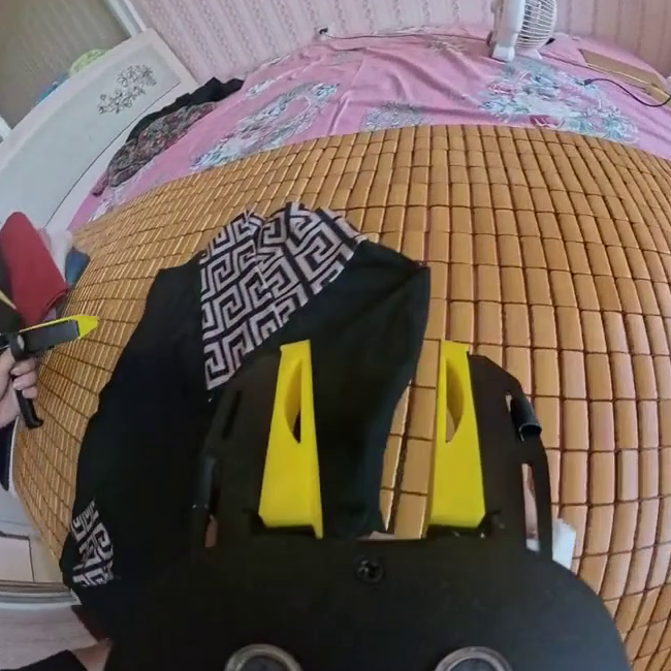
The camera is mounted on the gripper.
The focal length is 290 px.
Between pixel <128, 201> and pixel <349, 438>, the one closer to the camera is pixel <349, 438>.
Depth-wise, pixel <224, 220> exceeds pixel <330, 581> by 373 mm.
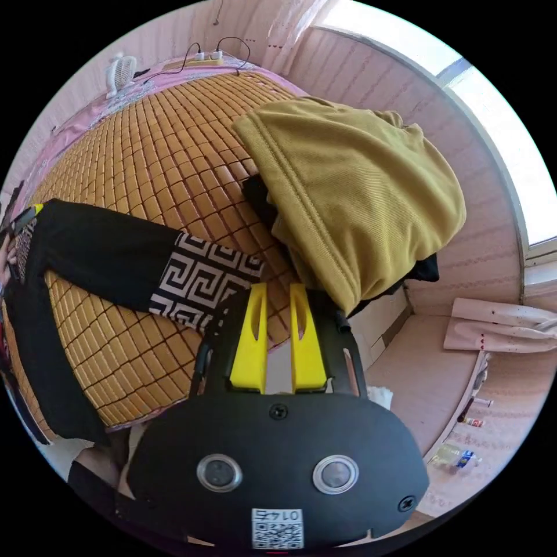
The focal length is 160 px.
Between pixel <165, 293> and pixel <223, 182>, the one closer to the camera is pixel <165, 293>.
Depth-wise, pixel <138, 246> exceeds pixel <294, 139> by 73 mm.
